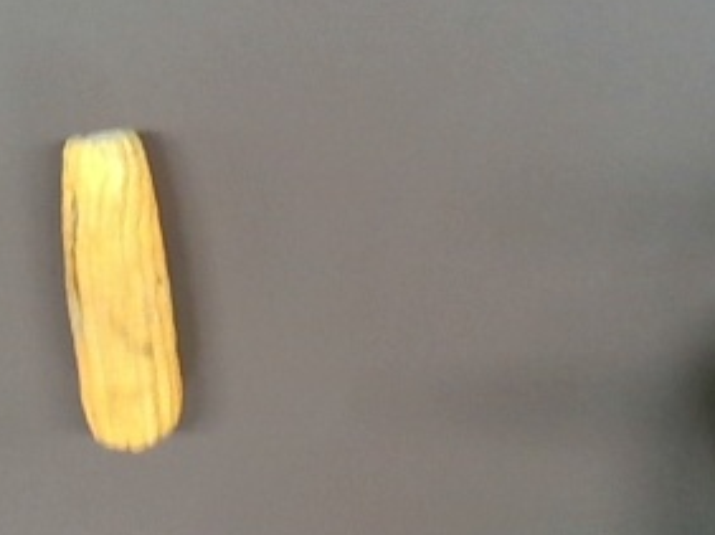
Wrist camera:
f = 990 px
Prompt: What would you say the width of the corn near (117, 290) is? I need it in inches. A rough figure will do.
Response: Approximately 2 inches.

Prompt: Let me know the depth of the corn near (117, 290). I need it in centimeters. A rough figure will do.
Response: I'd estimate 46 centimeters.

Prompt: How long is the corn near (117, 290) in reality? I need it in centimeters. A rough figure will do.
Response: around 15 centimeters

